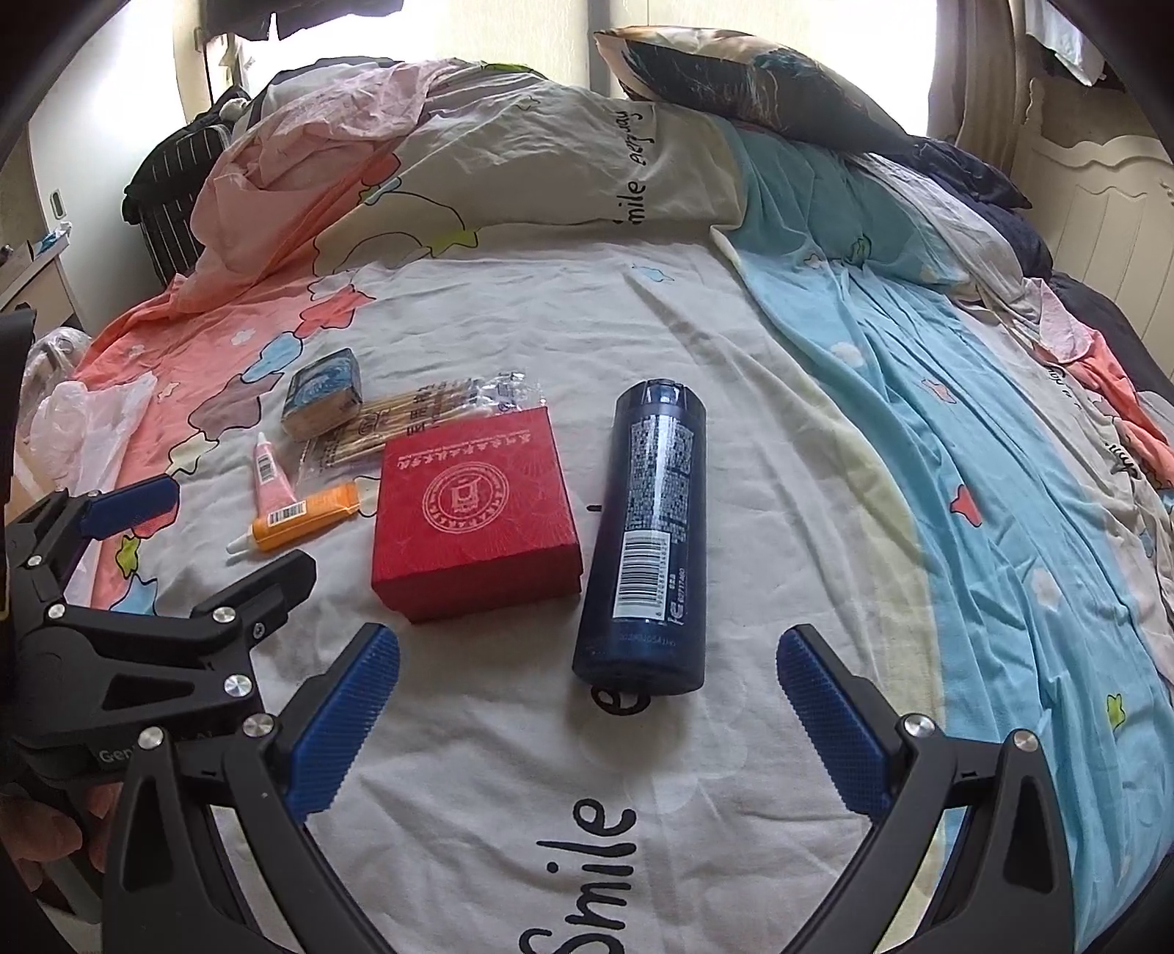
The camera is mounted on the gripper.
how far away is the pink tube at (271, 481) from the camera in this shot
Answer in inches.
Looks like 7.8 inches.
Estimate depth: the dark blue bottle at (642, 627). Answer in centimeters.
13.0 centimeters.
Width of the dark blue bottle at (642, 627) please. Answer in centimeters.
About 3.8 centimeters across.
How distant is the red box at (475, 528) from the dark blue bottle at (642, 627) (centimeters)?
Roughly 6.2 centimeters in a straight line.
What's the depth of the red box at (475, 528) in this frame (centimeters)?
I'd estimate 14.3 centimeters.
